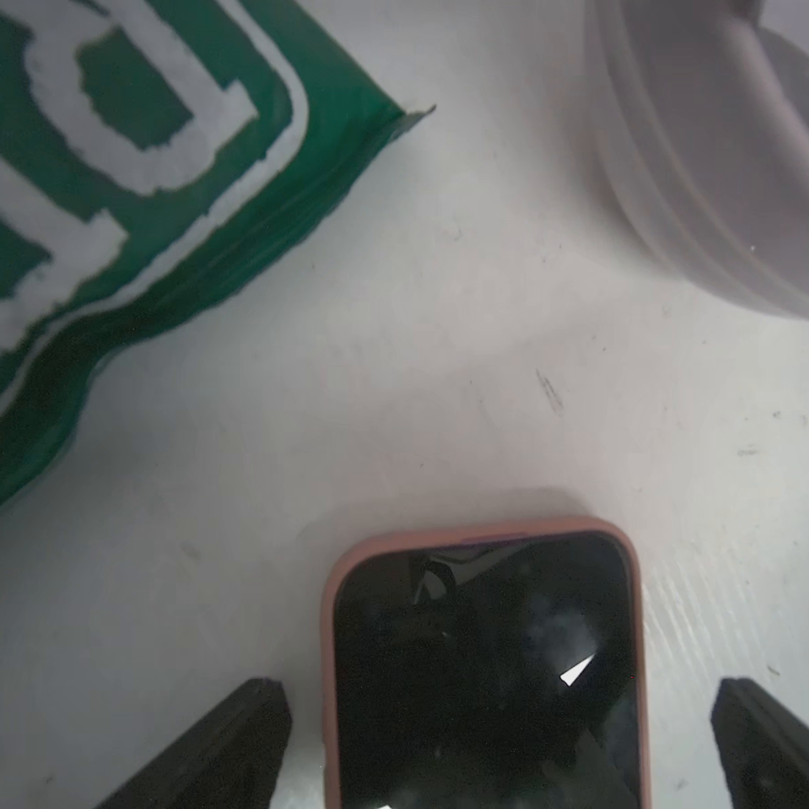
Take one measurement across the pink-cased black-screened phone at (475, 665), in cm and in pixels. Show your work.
Real size ≈ 7.4 cm
Opposite edges: (322, 668), (644, 662)
Size in the image = sqrt((644 - 322)^2 + (668 - 662)^2) = 322 px
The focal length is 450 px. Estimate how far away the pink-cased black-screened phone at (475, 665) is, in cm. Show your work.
Distance from the camera = focal length * real size / size in the image = 450 * 7.4 / 322 = 10.3 cm
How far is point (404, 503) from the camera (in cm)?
10.5
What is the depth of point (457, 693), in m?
0.098
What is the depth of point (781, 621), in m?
0.137
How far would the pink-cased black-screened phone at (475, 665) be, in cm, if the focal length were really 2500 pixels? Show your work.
Distance from the camera = focal length * real size / size in the image = 2500 * 7.4 / 322 = 57.5 cm
